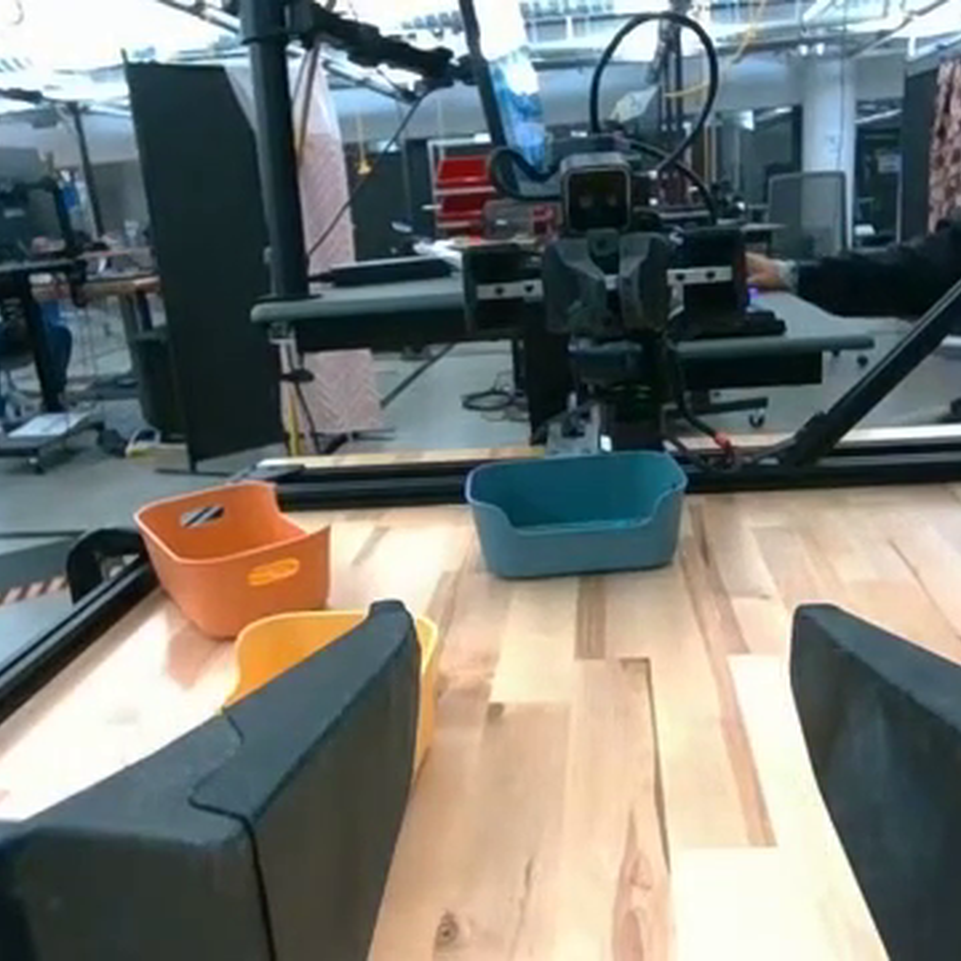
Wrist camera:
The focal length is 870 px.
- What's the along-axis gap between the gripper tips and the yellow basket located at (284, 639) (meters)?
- around 0.290m
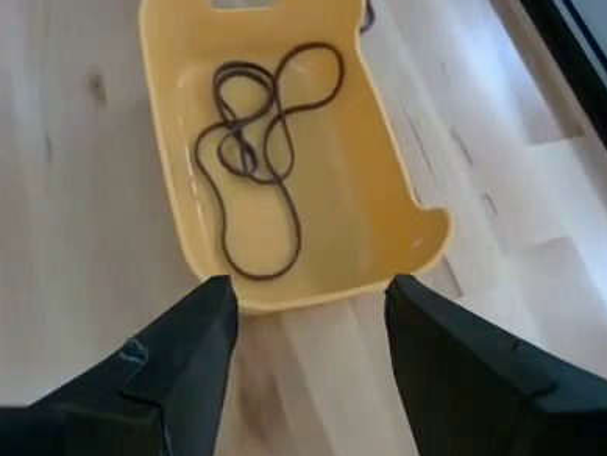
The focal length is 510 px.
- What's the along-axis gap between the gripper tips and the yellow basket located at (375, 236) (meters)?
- around 0.125m
